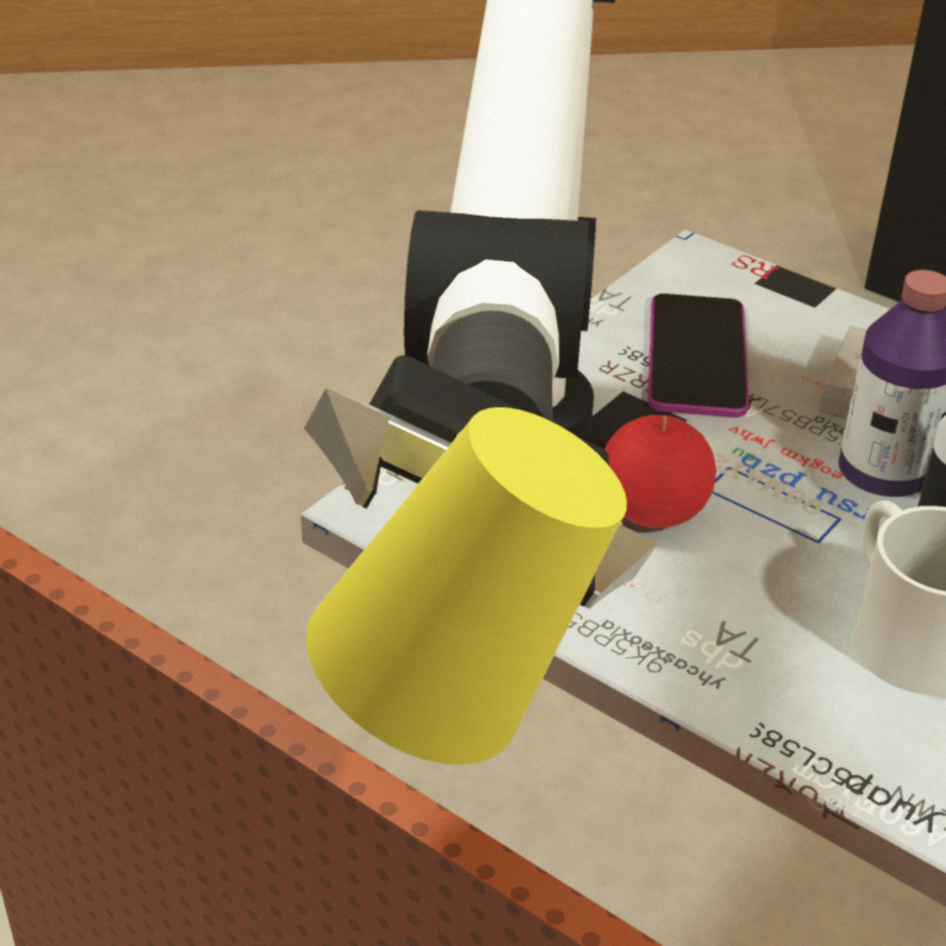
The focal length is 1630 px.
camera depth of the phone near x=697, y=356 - 1.27 metres.
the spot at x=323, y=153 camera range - 3.35 metres.
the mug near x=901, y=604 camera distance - 0.97 metres.
